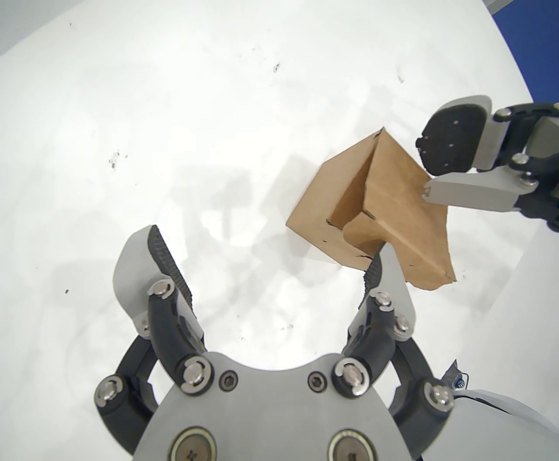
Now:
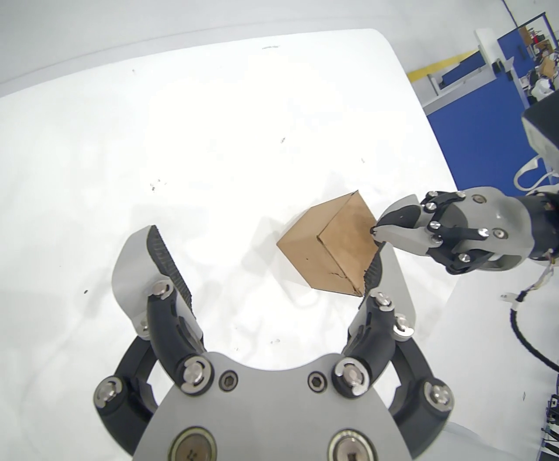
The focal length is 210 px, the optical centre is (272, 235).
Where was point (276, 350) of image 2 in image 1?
[290, 337]
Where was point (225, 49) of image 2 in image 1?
out of view
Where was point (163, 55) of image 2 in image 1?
out of view
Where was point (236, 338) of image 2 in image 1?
[240, 327]
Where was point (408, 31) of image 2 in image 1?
out of view
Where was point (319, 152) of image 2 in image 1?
[333, 76]
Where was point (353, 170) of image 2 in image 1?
[386, 96]
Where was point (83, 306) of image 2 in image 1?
[67, 305]
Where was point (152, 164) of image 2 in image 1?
[107, 135]
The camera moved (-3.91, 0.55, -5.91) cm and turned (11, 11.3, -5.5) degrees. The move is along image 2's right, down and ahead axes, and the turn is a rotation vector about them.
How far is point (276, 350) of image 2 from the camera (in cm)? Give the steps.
Match in image 1: (290, 337)
Lens distortion: small
With the camera's turn undone = (290, 337) rotated by (-11, -11.3, 5.5) degrees = (235, 393)
Disparity in y = 393 − 350 = 43 px
Pixels from centre = 393 − 235 = 158 px
Depth = (focal length × move down − pixels from centre × move ahead) ÷ disparity = (210 × 0.55 − 158 × (-5.91)) ÷ 43 = (115.5 − (-933.78)) ÷ 43 = 1049.28 ÷ 43 = 24.4 cm
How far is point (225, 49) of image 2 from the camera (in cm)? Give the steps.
Match in image 1: out of view, so can't triangulate
Depth ≈ 26.2 cm
